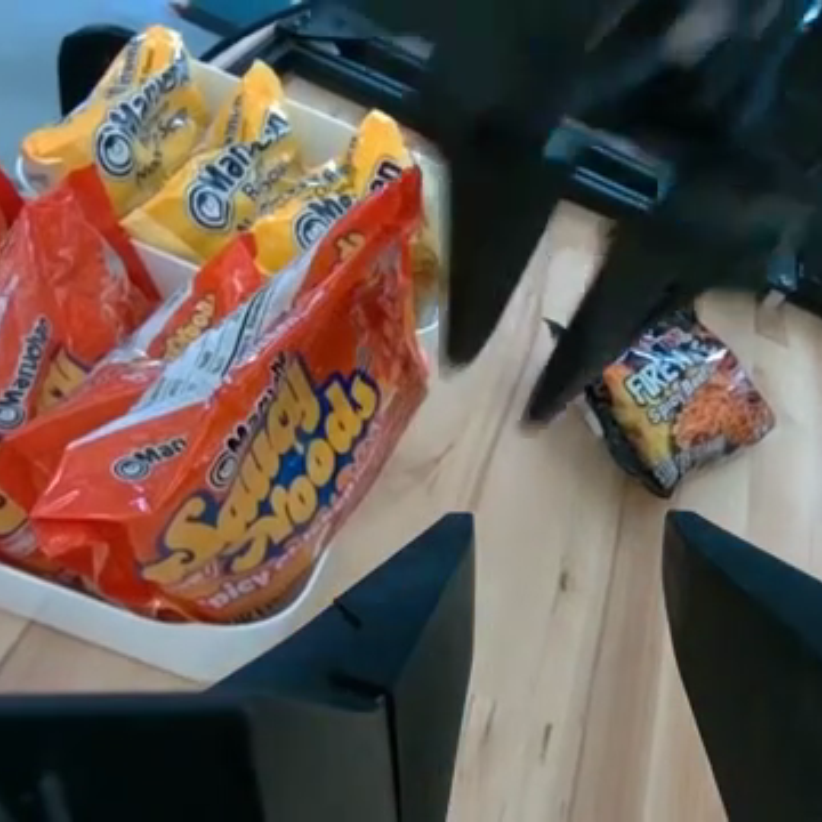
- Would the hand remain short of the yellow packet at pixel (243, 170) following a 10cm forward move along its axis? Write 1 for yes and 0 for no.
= 1
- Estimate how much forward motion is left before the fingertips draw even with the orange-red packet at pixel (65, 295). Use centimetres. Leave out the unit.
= 17.1
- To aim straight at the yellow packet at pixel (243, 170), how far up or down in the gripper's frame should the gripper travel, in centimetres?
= up: 4.7
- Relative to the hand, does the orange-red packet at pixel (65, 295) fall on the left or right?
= left
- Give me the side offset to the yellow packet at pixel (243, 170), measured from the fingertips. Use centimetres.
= left: 13.2
